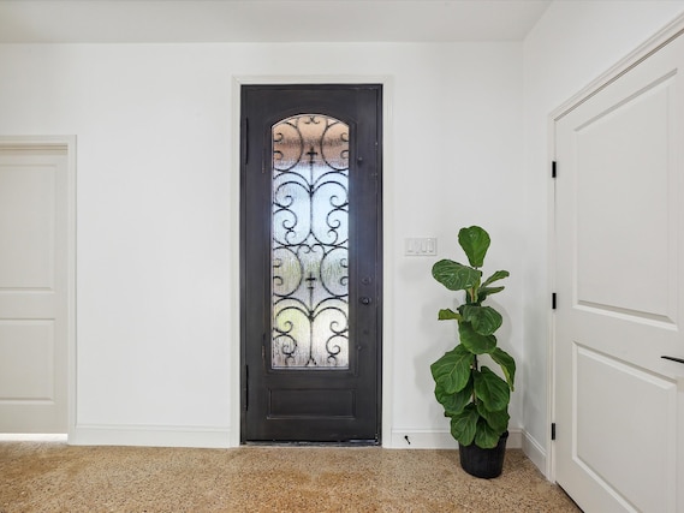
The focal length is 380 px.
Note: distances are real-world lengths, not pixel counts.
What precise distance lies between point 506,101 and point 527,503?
2.29m

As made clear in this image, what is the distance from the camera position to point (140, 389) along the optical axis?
251 centimetres

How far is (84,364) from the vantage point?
99.9 inches

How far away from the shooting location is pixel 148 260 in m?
2.52

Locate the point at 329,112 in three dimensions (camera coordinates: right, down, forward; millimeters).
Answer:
(-73, -934, 2449)

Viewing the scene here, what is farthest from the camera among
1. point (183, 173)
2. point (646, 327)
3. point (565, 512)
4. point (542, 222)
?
point (183, 173)

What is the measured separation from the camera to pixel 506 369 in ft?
6.40

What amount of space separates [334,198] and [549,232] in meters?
1.29

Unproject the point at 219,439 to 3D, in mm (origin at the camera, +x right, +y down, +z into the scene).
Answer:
(-779, 1169, 2454)

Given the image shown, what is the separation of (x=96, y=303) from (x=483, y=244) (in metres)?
2.45

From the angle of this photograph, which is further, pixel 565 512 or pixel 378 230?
pixel 378 230

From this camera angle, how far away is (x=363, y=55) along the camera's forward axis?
243cm

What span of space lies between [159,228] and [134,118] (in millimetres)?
740

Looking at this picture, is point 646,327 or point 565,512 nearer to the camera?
point 646,327

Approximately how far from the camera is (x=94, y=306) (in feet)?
8.33

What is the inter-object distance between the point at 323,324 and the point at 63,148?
6.86 ft

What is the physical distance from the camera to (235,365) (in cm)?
246

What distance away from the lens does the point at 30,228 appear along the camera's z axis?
2645 mm

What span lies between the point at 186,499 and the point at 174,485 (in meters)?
0.16

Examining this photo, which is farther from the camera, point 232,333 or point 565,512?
point 232,333

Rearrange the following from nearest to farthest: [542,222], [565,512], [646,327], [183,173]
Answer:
[646,327], [565,512], [542,222], [183,173]

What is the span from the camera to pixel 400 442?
2388 millimetres

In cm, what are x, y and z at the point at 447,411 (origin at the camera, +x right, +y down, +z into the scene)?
(57, 82, 198)
